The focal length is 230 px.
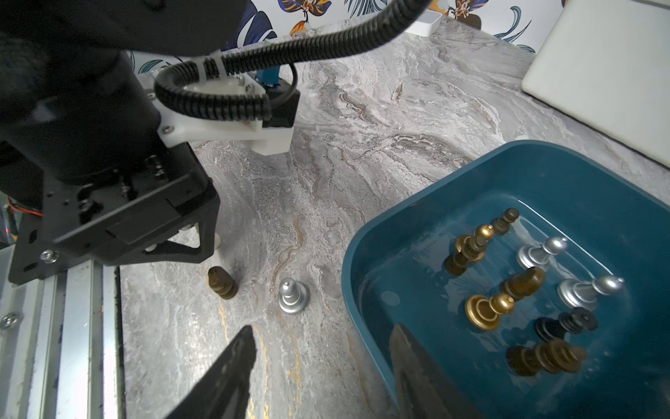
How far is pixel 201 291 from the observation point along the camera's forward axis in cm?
20.7

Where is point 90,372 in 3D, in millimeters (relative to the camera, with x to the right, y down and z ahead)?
(-175, 117, 175)

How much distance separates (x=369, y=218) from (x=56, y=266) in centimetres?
29.8

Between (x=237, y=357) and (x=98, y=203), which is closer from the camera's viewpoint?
(x=237, y=357)

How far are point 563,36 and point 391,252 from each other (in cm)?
36.2

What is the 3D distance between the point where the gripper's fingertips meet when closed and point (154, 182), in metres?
0.100

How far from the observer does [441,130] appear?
1.070 feet

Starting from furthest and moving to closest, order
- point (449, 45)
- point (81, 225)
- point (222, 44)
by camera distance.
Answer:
point (449, 45) → point (81, 225) → point (222, 44)

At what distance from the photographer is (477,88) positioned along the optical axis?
1.259 ft

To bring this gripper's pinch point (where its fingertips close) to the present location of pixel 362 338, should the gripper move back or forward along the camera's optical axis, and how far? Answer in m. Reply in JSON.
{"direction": "forward", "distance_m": 0.034}

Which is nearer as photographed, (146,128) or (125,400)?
(146,128)

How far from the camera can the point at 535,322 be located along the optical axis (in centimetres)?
18.9

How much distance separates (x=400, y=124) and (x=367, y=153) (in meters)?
0.078

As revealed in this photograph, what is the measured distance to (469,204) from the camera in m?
0.248

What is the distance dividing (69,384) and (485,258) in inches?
13.77

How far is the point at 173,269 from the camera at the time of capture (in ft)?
0.717

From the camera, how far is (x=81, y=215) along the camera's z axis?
97 millimetres

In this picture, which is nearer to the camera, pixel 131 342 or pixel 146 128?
pixel 146 128

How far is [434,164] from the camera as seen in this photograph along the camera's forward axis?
290mm

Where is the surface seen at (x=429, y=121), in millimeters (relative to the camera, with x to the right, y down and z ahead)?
(151, -112, 338)

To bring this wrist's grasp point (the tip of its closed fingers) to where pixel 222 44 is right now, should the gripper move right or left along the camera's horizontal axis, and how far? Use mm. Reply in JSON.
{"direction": "left", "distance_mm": 33}

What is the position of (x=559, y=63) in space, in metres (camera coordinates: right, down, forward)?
(0.321, -0.179, 0.318)

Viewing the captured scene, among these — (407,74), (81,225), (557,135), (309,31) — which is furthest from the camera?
(309,31)

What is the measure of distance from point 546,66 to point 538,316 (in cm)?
33.3

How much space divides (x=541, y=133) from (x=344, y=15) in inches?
20.53

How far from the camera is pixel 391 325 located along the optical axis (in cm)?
18.9

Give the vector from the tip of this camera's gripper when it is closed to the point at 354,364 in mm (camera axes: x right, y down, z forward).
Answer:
(22, 62, 81)
